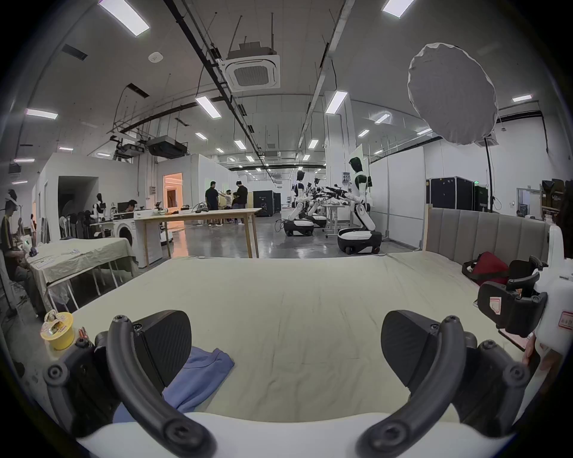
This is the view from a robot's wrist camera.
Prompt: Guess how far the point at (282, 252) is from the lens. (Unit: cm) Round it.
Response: Approximately 282 centimetres.

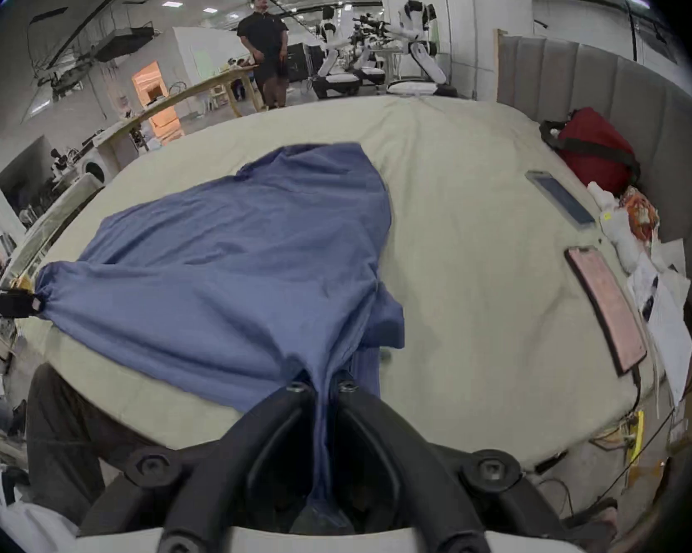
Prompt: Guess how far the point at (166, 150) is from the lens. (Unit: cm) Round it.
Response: Approximately 79 centimetres.

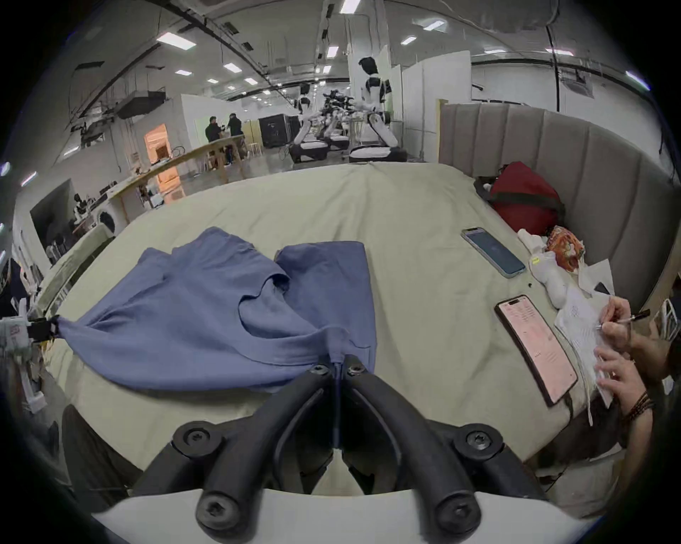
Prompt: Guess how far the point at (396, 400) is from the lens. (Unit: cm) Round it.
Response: Approximately 7 centimetres.

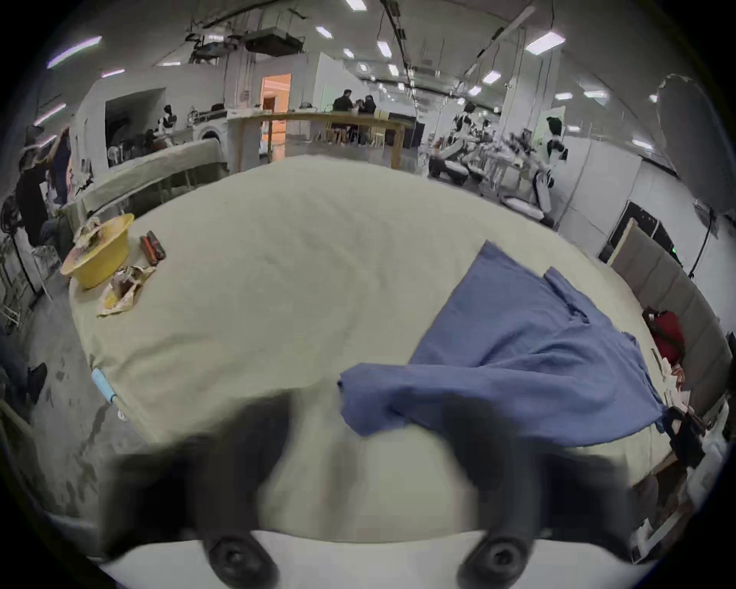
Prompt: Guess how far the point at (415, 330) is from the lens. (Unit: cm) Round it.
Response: Approximately 22 centimetres.

